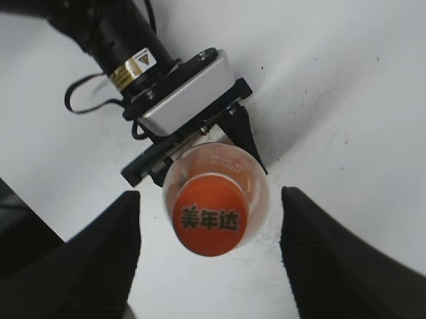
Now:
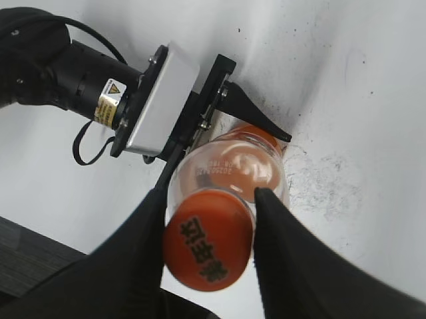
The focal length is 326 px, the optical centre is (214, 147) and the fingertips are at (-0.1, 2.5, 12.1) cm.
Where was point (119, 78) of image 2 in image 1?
[154, 52]
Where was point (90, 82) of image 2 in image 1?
[126, 41]
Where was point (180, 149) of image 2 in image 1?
[174, 140]
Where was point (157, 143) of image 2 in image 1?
[169, 127]
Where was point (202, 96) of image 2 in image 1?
[213, 105]
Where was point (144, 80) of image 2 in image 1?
[182, 67]
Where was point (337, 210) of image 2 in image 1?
[277, 251]
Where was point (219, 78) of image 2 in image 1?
[233, 97]
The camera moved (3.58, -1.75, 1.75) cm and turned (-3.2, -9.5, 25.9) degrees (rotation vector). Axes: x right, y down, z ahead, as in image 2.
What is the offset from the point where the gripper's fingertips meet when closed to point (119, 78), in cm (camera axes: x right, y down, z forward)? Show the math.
In image 1: (154, 52)
Lens distortion: small
Without the rotation = (154, 52) rotated by (3.2, 9.5, -25.9) degrees = (168, 59)
Shift in x = 168 - 119 = 49 px
Pixels from centre = 168 - 214 = -46 px
Depth = (focal length · move right - pixels from centre · move ahead) / shift = (326 · 3.58 - (-46) · 1.75) / 49 = (1167.08 - (-80.5)) / 49 = 1247.58 / 49 = 25.5 cm
Right of the camera = (x - centre x) · depth / focal length = (119 - 214) · 25.5 / 326 = -7.4 cm
Down from the camera = (y - centre y) · depth / focal length = (78 - 147) · 25.5 / 326 = -5.4 cm
Offset = (right, down, depth) - fingertips = (-7.4, -5.4, 25.5) - (-0.1, 2.5, 12.1) = (-7.3, -7.9, 13.4) cm
Would the fingertips close on that exact spot? no
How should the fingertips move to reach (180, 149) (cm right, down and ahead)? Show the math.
In image 1: (174, 140)
Lens distortion: small
Without the rotation = (174, 140) rotated by (3.2, 9.5, -25.9) degrees = (223, 129)
Shift in x = 223 - 180 = 43 px
Pixels from centre = 223 - 214 = 9 px
Depth = (focal length · move right - pixels from centre · move ahead) / shift = (326 · 3.58 - 9 · 1.75) / 43 = (1167.08 - 15.75) / 43 = 1151.33 / 43 = 26.8 cm
Right of the camera = (x - centre x) · depth / focal length = (180 - 214) · 26.8 / 326 = -2.8 cm
Down from the camera = (y - centre y) · depth / focal length = (149 - 147) · 26.8 / 326 = 0.2 cm
Offset = (right, down, depth) - fingertips = (-2.8, 0.2, 26.8) - (-0.1, 2.5, 12.1) = (-2.7, -2.3, 14.7) cm
Would the fingertips close on that exact spot? no
